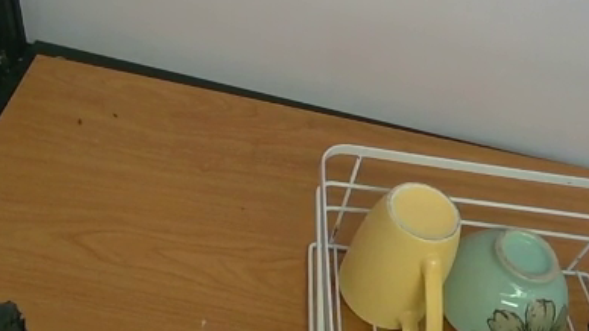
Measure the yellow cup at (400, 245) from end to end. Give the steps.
Physical span ≈ 12.2 cm
Endpoints: (386, 329), (412, 182)
Span in the image = √((412 - 386)² + (329 - 182)²) = 149 px
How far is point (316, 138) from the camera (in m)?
0.615
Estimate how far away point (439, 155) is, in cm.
63.5
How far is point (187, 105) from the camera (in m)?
0.609
